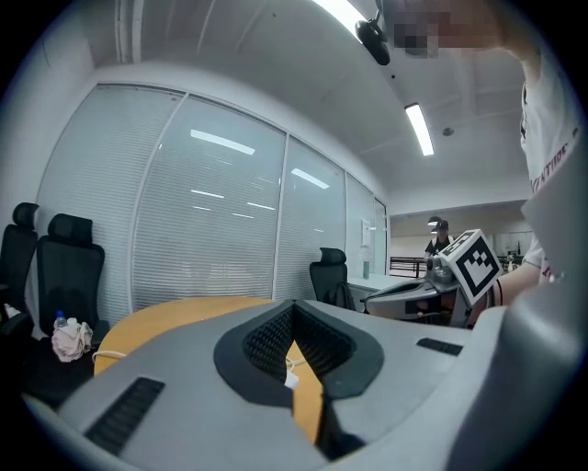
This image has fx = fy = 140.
Prompt: In this image, which is closer: point (310, 194) or point (170, 189)? Answer in a sentence.
Response: Of point (310, 194) and point (170, 189), the lower depth value goes to point (170, 189).

Prompt: In this image, which is closer: point (300, 183) or point (272, 162)? Answer in a sentence.
Response: Of point (300, 183) and point (272, 162), the lower depth value goes to point (272, 162).

Prompt: In this image, which is closer: point (378, 143) or point (171, 257)? Answer in a sentence.
Response: Of point (378, 143) and point (171, 257), the lower depth value goes to point (171, 257).

Prompt: Would point (367, 182) be more than 4 m from the camera in this shot? (yes/no)
Response: No

Prompt: how far is it point (171, 257) to point (378, 143)
Answer in a sentence.
Response: The 3D distance between point (171, 257) and point (378, 143) comes to 3.60 m.

